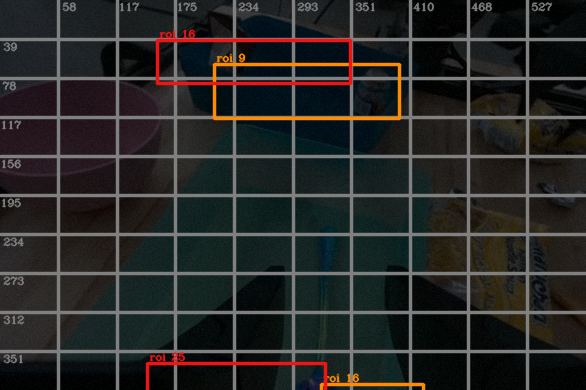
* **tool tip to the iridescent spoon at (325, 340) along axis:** 13.6 centimeters
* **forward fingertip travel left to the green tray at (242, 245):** 21.0 centimeters
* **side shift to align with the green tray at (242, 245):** left by 6.5 centimeters
